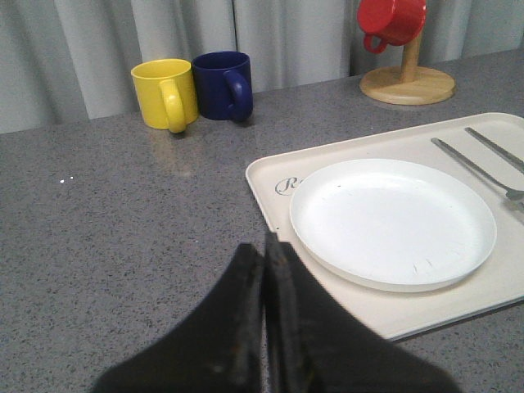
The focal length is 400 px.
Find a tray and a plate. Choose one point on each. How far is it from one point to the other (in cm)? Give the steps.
Tray: pixel (395, 314), depth ≈ 31.1 cm
Plate: pixel (395, 225), depth ≈ 39.2 cm
Gap across the image ≈ 6.5 cm
Depth gap = 39.2 − 31.1 = 8.1 cm
Straight-line distance = √(gap across the image² + depth gap²) = √(6.5² + 8.1²) = 10.4 cm
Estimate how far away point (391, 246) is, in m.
0.369
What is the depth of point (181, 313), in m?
0.325
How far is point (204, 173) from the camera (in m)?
0.497
